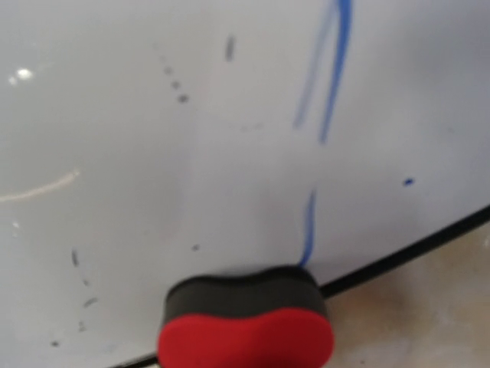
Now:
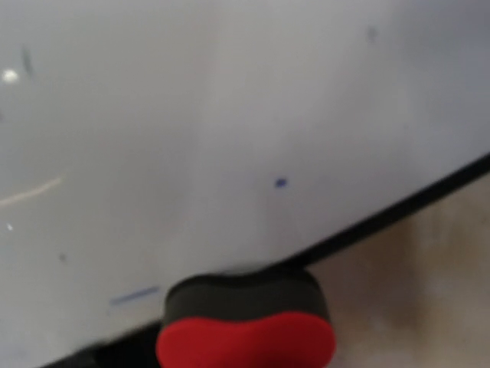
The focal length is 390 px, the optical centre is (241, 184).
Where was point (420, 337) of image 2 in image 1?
[477, 326]
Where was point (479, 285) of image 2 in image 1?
out of view
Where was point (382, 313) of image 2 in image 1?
[444, 303]
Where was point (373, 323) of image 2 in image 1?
[436, 312]
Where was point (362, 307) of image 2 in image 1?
[427, 298]
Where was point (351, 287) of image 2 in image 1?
[418, 279]
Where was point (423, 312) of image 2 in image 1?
[481, 302]
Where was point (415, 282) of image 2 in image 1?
[474, 274]
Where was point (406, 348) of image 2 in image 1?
[464, 336]
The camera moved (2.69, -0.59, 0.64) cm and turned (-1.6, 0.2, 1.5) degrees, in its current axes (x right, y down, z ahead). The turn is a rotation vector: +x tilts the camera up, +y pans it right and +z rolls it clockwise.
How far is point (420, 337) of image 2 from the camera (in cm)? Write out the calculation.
Same point in image 1: (477, 326)
Lens distortion: too large to triangulate
Depth by eye ≈ 12.3 cm
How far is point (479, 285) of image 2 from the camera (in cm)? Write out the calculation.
Same point in image 1: out of view, so can't triangulate
Depth by eye ≈ 11.9 cm
